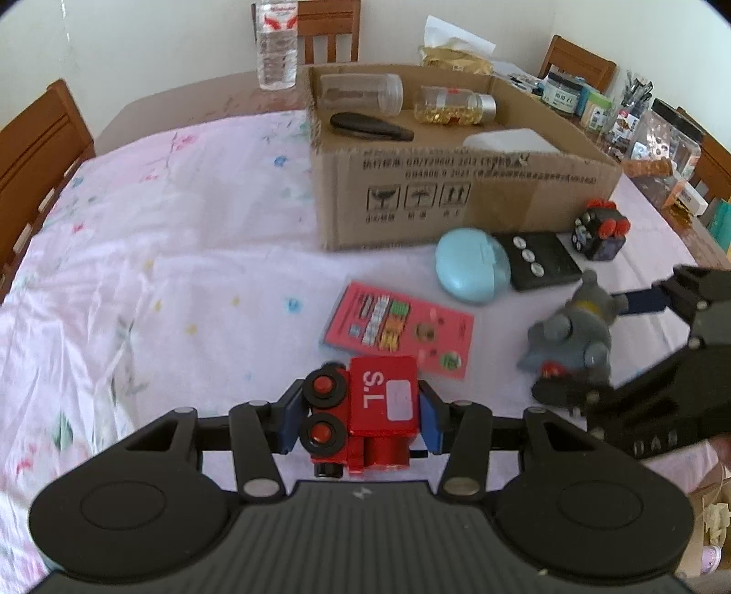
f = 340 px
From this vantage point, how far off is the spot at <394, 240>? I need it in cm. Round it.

Approx. 23 cm

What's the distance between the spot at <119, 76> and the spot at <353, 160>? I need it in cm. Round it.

Approx. 138 cm

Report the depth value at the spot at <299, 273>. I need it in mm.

Approx. 216 mm

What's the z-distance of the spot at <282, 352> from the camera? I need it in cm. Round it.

Approx. 18 cm

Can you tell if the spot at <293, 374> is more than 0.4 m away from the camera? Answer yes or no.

No

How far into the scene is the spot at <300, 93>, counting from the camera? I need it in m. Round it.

Approx. 0.43 m

